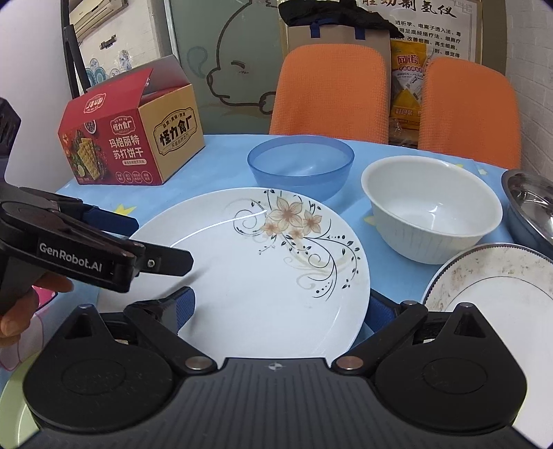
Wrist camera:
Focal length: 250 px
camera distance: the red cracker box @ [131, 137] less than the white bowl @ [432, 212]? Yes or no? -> no
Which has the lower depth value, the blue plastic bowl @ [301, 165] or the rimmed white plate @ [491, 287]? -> the rimmed white plate
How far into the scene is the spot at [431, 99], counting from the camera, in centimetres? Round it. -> 59 centimetres
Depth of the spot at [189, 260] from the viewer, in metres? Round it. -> 0.17 metres
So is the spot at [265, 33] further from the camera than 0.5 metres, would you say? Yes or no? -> yes
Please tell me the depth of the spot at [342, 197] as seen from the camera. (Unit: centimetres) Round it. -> 25 centimetres
